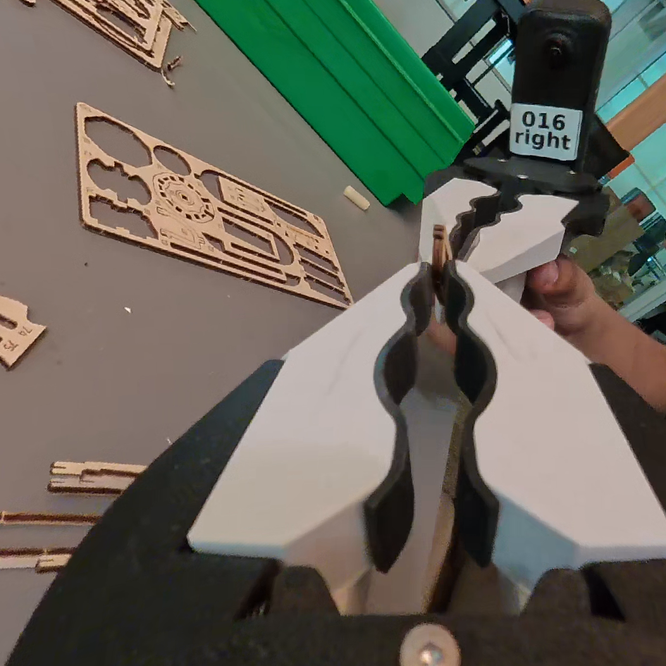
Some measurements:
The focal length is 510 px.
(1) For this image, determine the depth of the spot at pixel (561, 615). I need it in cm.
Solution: It's about 5.4 cm away.
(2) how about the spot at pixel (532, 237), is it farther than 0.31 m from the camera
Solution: No
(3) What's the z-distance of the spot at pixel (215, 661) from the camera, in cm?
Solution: Estimated at 5.5 cm.
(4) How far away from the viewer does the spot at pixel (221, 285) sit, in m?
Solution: The camera is 0.277 m from the spot at pixel (221, 285).
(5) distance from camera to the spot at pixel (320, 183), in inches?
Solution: The camera is 17.2 in from the spot at pixel (320, 183).
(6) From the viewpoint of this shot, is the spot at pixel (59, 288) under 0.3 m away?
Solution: Yes
